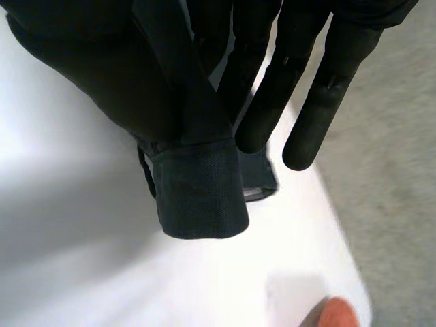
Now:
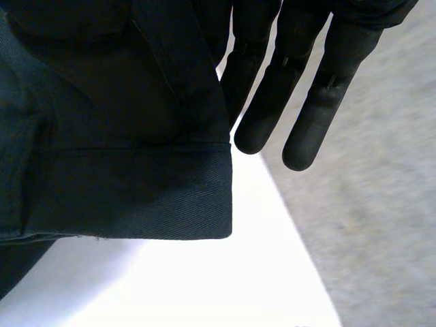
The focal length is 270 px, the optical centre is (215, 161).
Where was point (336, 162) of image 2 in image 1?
[384, 139]
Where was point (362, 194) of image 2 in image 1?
[409, 174]
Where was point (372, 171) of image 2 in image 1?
[424, 150]
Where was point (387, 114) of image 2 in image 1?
out of view
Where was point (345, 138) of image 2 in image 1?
[397, 114]
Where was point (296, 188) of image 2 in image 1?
[336, 164]
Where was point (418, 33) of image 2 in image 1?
out of view
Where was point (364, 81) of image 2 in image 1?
[427, 52]
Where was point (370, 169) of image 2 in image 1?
[422, 149]
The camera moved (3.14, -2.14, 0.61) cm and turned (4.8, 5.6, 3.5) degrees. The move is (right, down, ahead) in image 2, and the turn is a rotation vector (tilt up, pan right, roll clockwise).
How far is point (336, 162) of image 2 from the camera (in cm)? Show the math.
Same point in image 1: (384, 139)
Lens distortion: small
With the camera's turn undone = (384, 139) rotated by (-4.8, -5.6, -3.5) degrees = (348, 153)
Disparity in x = 348 - 336 = 12 px
Pixels from centre = 348 - 215 = 133 px
Depth = (focal length × move right - pixels from centre × move ahead) / disparity = (270 × 3.14 - 133 × 0.61) / 12 = (847.8 - 81.13) / 12 = 766.67 / 12 = 63.9 cm
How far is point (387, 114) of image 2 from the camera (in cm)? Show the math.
Same point in image 1: out of view, so can't triangulate
Depth by eye ≈ 56.9 cm
